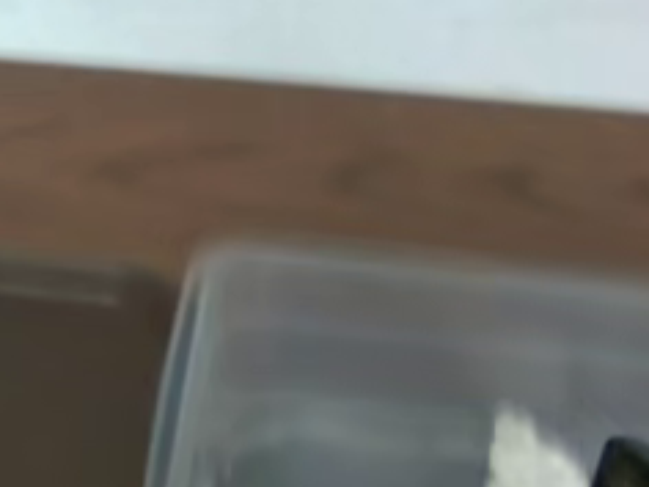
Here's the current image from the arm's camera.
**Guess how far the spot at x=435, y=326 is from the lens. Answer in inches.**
roughly 14.0 inches

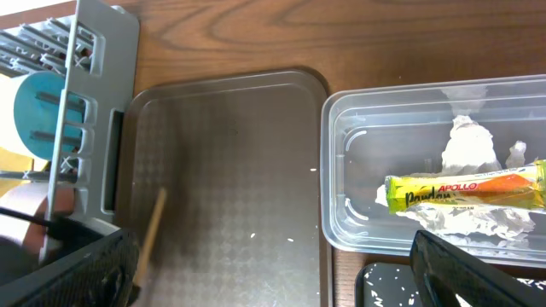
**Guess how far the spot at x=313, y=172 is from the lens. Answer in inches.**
roughly 13.2 inches

